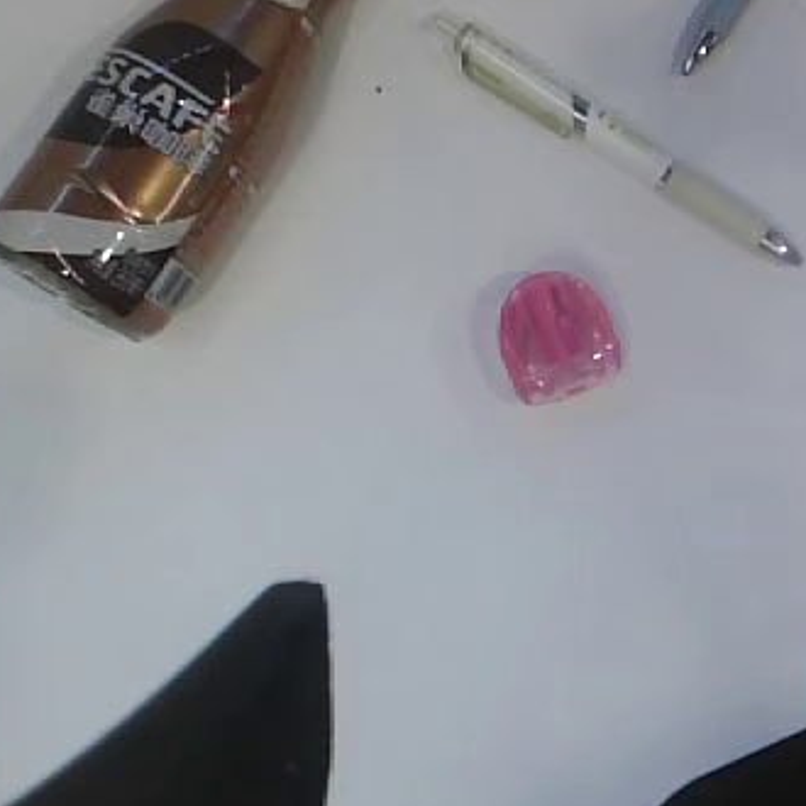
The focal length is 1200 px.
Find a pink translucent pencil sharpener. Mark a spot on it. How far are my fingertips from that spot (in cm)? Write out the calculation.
Where the fingertips would meet: at (579, 664), depth: about 12.0 cm
Pink translucent pencil sharpener: at (562, 352), depth: about 38.7 cm
Forward = object depth - fingertip depth = 38.7 - 12.0 = 26.7 cm
Right of the fingertips: about 0.0 cm
Down from the fingertips: about -3.0 cm
Straight-line distance = sqrt(forward^2 + right^2 + down^2) = sqrt(26.7^2 + 0.0^2 + (-3.0)^2) = 26.9 cm
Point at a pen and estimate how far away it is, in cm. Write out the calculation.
Pixel: (492, 59)
Edges: (434, 26), (802, 261)
Size in the image = sqrt((802 - 434)^2 + (261 - 26)^2) = 437 px
Physical size: about 14.9 cm
Distance from the camera = focal length * physical size / size in the image = 1200 * 14.9 / 437 = 40.9 cm
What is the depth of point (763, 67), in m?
0.419
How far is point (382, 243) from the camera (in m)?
0.404
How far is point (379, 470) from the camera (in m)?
0.395
